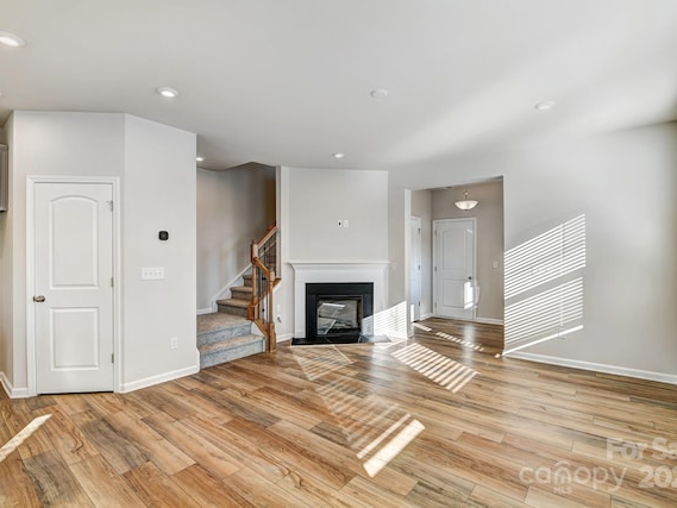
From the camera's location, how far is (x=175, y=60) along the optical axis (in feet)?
7.95

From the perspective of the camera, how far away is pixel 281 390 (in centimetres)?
341

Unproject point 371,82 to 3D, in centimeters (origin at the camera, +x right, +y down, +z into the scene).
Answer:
(27, -137, 271)

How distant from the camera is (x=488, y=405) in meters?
3.00

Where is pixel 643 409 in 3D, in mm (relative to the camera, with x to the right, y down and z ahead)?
(2645, 1353, 2852)

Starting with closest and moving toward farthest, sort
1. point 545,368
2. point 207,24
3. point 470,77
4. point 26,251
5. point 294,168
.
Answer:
1. point 207,24
2. point 470,77
3. point 26,251
4. point 545,368
5. point 294,168

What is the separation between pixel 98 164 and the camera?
3.41m

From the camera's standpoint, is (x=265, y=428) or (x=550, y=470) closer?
(x=550, y=470)

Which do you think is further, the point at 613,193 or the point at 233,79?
the point at 613,193

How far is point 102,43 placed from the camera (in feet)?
7.36

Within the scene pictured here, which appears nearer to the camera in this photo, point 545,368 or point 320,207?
point 545,368

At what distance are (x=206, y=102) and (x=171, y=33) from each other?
0.99m

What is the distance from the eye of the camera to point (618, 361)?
12.1 ft

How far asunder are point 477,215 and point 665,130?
11.1ft

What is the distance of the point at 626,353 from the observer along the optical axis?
3.64 metres

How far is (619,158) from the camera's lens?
3.67 m

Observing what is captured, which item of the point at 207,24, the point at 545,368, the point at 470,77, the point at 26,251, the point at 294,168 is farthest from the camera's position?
the point at 294,168

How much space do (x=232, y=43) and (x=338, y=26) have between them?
0.71m

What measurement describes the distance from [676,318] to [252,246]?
16.7 ft

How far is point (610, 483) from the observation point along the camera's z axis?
1.97 m

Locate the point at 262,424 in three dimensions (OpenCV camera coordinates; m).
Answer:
(-0.61, 1.37, 2.75)

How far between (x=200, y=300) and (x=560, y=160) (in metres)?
5.63

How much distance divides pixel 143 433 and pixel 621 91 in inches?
186
